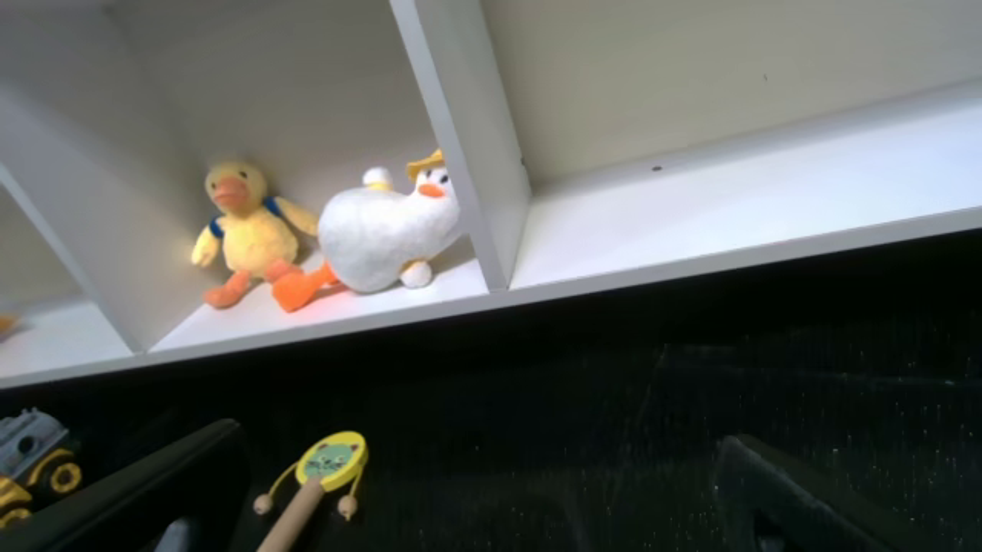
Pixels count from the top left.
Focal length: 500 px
If this photo were flipped horizontally, would the rattle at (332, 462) appear on the right or left side of the gripper? right
If the camera pans left, will the rattle drift toward the middle of the frame? yes
If only the yellow duck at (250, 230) can be moved, which way, left or right, should it go in the camera image to line up with the gripper? right
